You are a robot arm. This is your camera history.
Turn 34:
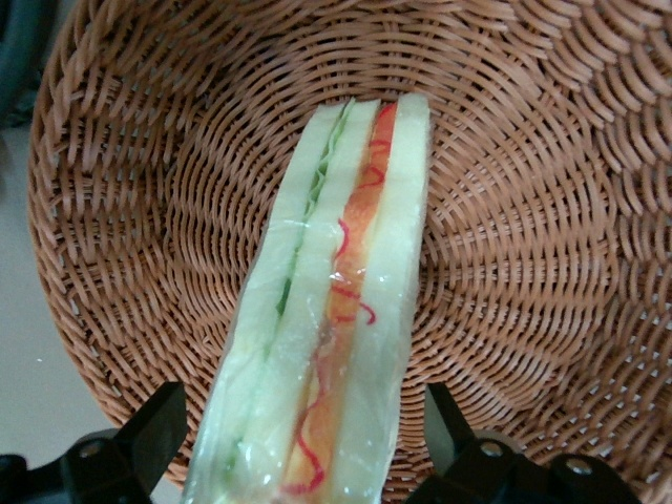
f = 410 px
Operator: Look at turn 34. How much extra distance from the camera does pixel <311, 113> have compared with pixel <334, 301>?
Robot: 2.3 inches farther.
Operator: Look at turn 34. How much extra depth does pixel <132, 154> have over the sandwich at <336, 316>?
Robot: Around 2.8 inches, I think.
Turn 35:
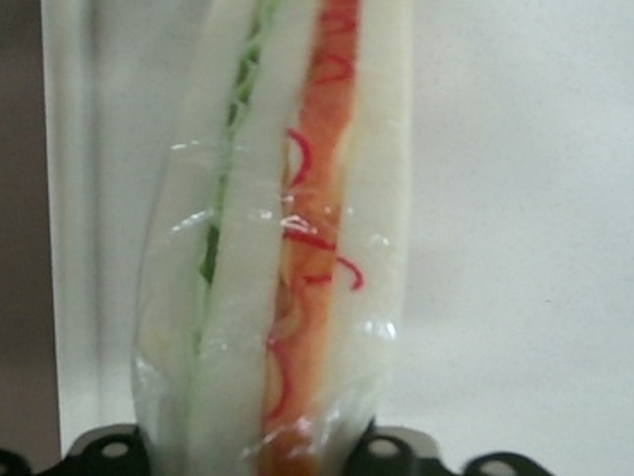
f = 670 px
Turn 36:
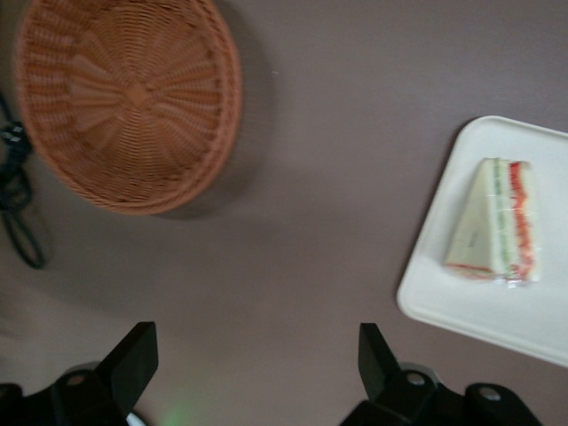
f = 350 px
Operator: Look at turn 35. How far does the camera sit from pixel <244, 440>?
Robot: About 4.6 inches.
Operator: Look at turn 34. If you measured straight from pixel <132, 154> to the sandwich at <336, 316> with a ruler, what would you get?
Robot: The distance is about 5.4 inches.
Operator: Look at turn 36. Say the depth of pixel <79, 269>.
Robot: Roughly 21.4 inches from the viewpoint.
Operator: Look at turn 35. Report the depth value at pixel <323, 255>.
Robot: Approximately 4.9 inches.
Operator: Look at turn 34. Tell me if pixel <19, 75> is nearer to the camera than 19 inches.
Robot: yes
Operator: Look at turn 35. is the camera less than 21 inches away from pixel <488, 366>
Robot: yes
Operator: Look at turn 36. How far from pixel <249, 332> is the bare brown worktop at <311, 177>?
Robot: Close to 9.9 inches.
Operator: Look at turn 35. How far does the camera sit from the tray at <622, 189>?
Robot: It's 8.1 inches away.
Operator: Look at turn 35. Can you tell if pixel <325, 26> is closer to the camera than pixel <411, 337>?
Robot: yes
